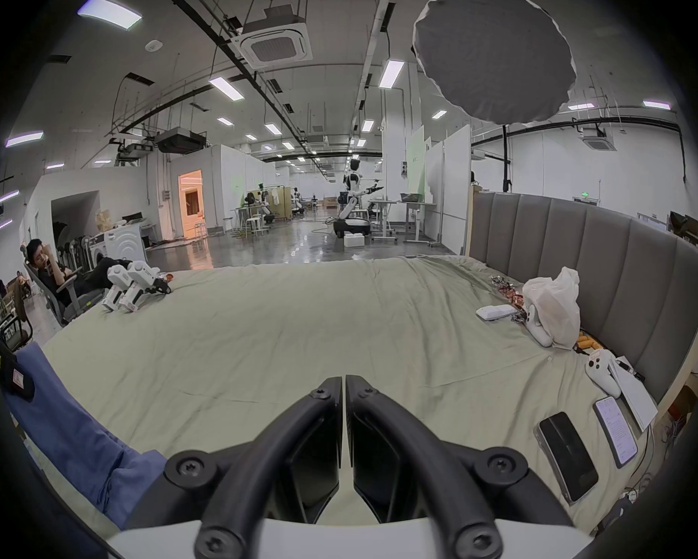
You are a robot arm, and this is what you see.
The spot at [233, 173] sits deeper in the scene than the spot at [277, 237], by 1.23m.
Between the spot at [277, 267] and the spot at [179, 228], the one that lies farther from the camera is the spot at [179, 228].
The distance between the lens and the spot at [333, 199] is 6.71m.
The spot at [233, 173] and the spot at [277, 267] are 7.01m apart.
